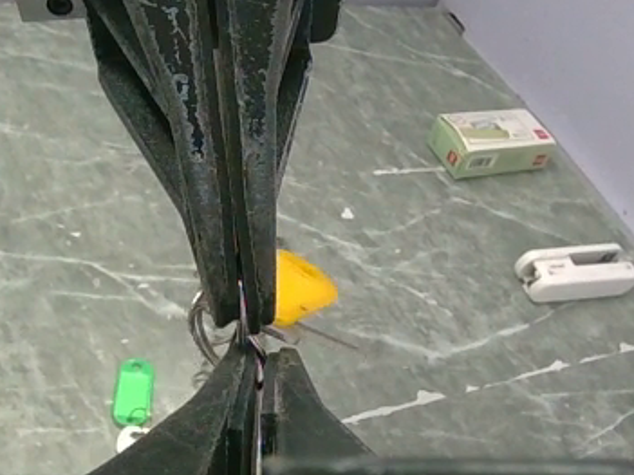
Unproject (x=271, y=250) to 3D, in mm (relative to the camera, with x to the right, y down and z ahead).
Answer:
(-8, 2, 132)

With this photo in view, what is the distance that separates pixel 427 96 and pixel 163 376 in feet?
1.455

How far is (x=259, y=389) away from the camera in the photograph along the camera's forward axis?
0.382 ft

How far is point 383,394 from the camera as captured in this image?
0.491 meters

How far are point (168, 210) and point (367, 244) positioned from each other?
0.535 feet

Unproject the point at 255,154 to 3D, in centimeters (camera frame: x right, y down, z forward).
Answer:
(-1.1, -1.5, 12.7)

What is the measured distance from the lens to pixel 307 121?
0.680m

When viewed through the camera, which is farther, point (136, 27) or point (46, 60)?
point (46, 60)

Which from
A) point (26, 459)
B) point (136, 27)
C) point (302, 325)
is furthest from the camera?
point (302, 325)

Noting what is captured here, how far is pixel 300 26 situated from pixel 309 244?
0.403 m

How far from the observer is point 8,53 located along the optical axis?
25.22 inches

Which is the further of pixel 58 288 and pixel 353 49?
pixel 353 49

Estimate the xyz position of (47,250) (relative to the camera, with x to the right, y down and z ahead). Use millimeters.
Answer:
(-193, 9, 501)

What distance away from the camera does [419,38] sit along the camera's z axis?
2.762 feet

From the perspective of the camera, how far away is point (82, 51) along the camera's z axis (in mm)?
670

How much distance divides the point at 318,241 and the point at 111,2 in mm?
430

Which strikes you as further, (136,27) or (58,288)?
(58,288)

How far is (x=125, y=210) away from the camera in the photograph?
547mm

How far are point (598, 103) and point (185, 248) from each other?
45.6cm

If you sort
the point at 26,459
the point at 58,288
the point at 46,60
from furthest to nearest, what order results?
the point at 46,60 > the point at 58,288 > the point at 26,459

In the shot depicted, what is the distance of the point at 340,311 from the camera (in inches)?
21.00

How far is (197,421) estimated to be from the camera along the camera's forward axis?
0.098 metres

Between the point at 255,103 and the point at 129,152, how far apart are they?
19.29 inches
